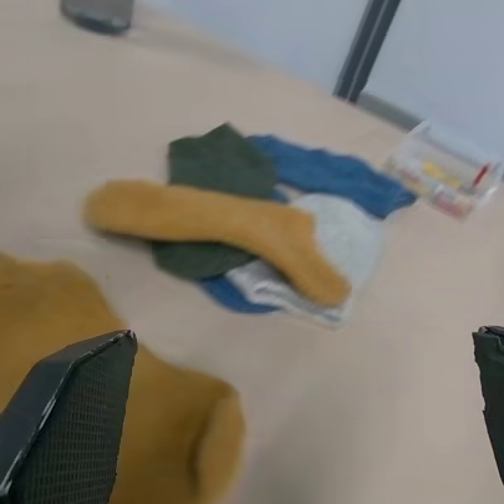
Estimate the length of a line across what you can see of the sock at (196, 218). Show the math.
True size ≈ 14.6 cm
Edge pixels: (102, 187), (330, 263)
Size in pixels = √((330 − 102)² + (263 − 187)²) = 240 px
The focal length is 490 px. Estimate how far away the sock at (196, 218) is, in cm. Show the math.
Depth = focal length × true size / size in pixels = 490 × 14.6 / 240 = 29.8 cm
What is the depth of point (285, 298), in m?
0.290
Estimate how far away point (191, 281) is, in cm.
28.6
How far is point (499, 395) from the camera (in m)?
0.088
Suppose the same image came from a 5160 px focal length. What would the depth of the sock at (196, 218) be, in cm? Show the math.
Depth = focal length × true size / size in pixels = 5160 × 14.6 / 240 = 313.9 cm
